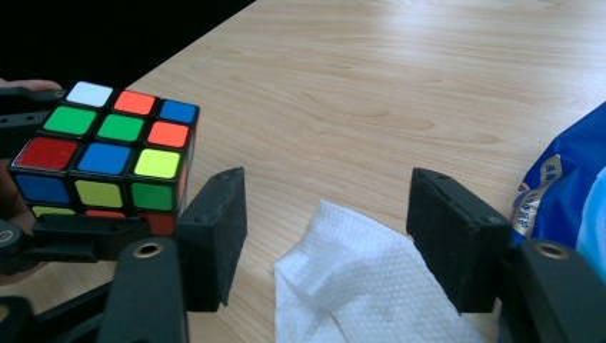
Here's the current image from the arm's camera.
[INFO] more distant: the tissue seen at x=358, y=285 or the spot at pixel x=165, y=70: The spot at pixel x=165, y=70.
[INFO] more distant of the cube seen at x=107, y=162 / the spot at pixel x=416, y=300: The spot at pixel x=416, y=300.
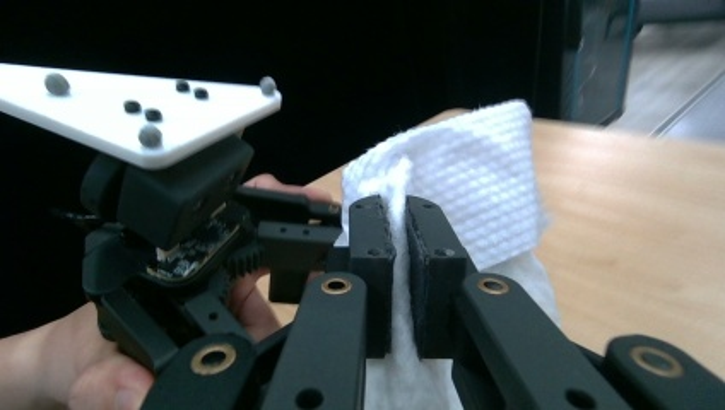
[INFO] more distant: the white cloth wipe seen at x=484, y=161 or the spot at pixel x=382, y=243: The white cloth wipe seen at x=484, y=161.
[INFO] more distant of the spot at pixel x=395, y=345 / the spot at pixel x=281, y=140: The spot at pixel x=281, y=140.
